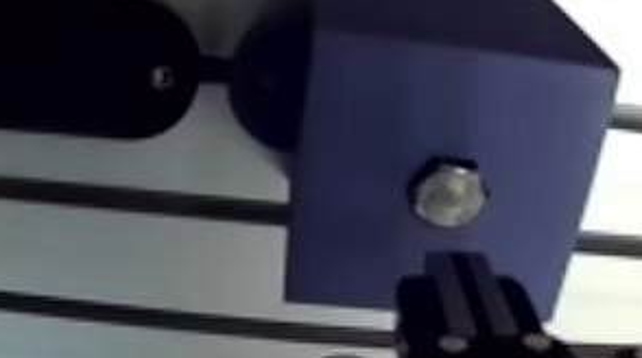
Query: What distance is there between the blue block at <370, 114> and the black oval holder at <42, 62>?
(A) 11cm (B) 16cm
Result: (A)
Query: Which of these two is further from the camera: the black oval holder at <42, 62>, the blue block at <370, 114>?
(A) the black oval holder (B) the blue block
Result: (A)
Query: i need the depth for point <525, 206>
(A) 10cm (B) 21cm (C) 94cm (D) 44cm
Result: (B)
Query: Estimate, in the real 3D scene, the distance from point <391, 132> to point <348, 55>. [centimetres] No need to be exact.
Result: 2cm
Query: Can you estimate how far point <627, 18> is from point <62, 171>?
(A) 38cm (B) 20cm
Result: (B)
Query: Estimate the distance from the camera to point <101, 356>.
(A) 18cm (B) 6cm (C) 32cm (D) 10cm
Result: (C)
